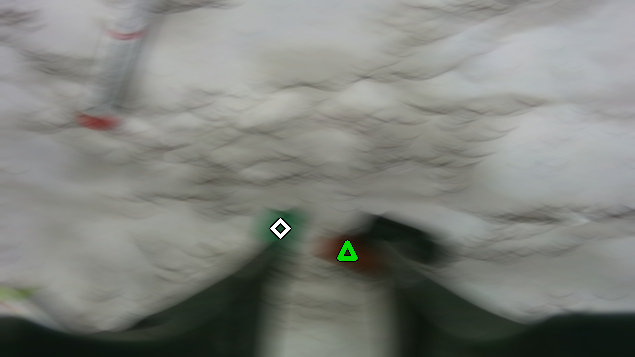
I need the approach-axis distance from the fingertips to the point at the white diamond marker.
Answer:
2.7 cm forward.
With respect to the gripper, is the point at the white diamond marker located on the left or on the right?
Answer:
I'm going with left.
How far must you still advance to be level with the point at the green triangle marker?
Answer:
Around 1.5 cm forward.
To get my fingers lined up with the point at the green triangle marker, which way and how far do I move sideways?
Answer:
My estimate is 0.8 cm to the right.
